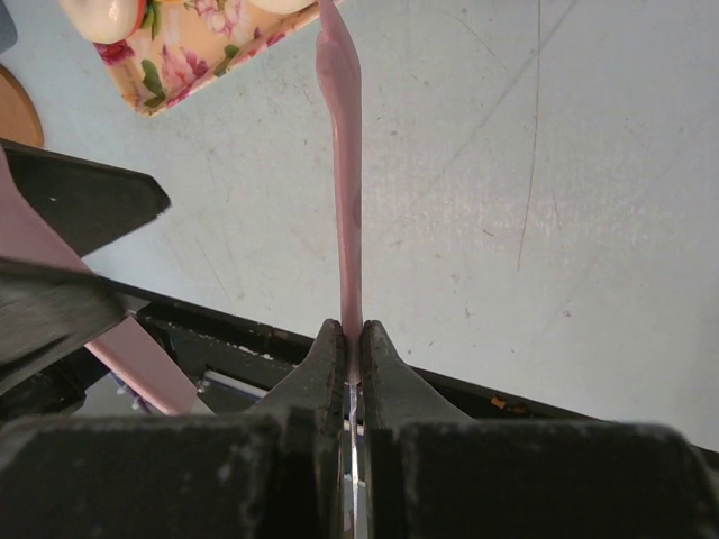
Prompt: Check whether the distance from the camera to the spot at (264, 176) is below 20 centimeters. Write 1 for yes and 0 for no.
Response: 0

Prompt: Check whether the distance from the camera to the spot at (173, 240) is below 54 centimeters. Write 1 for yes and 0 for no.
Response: 1

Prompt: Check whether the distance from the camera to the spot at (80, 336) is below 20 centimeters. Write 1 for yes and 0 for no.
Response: 1

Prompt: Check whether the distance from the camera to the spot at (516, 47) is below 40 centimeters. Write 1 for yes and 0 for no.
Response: 1

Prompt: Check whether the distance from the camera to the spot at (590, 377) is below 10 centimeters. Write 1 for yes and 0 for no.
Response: 0

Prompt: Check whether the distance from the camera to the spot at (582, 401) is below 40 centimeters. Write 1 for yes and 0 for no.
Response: 1

